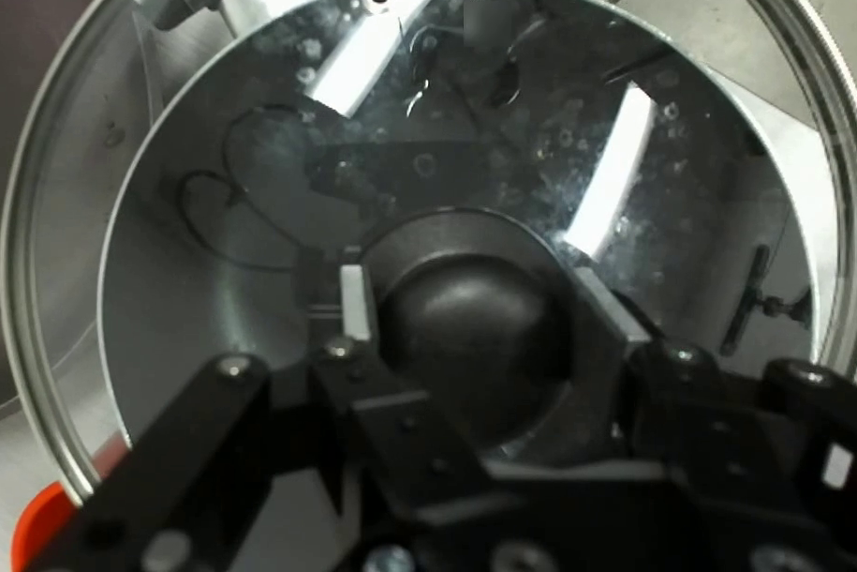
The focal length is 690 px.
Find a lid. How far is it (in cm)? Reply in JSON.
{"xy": [424, 99], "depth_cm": 19.8}
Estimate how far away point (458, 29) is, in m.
0.20
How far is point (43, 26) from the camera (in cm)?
34.8
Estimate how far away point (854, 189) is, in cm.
20.4
